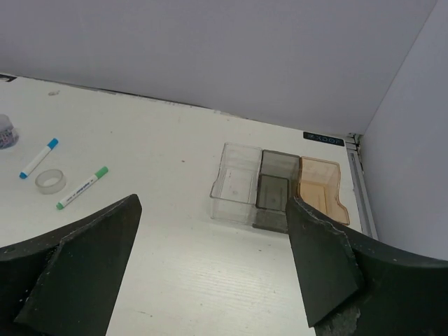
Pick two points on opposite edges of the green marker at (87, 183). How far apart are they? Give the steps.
Physical size: about 12.2 cm
Edges: (57, 208), (107, 168)
Size in pixels = sqrt((107 - 57)^2 + (208 - 168)^2) = 64 px
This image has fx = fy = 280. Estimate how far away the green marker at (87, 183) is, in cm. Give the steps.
Depth = focal length * physical size / size in pixels = 280 * 12.2 / 64 = 53.4 cm
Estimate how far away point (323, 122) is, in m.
0.77
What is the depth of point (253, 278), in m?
0.44
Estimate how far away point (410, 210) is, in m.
0.49
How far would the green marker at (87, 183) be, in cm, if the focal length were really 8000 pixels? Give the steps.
Depth = focal length * physical size / size in pixels = 8000 * 12.2 / 64 = 1525.0 cm
